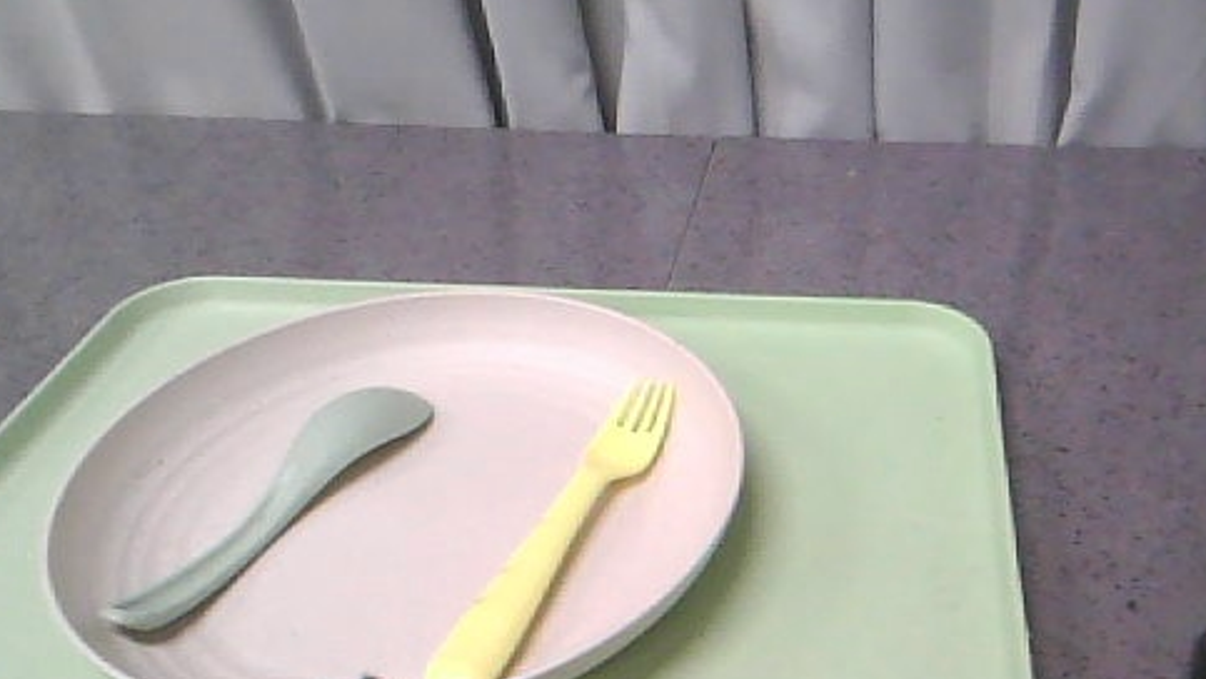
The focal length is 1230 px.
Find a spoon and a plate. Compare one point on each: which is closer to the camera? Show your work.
Spoon: pixel (353, 425), depth ~ 45.3 cm
Plate: pixel (358, 592), depth ~ 40.6 cm
Compare the depths: 40.6 < 45.3
Closer: plate
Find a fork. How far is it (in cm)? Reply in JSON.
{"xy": [480, 645], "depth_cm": 37.6}
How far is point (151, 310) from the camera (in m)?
0.541
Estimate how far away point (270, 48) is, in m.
0.709
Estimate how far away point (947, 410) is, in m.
0.486
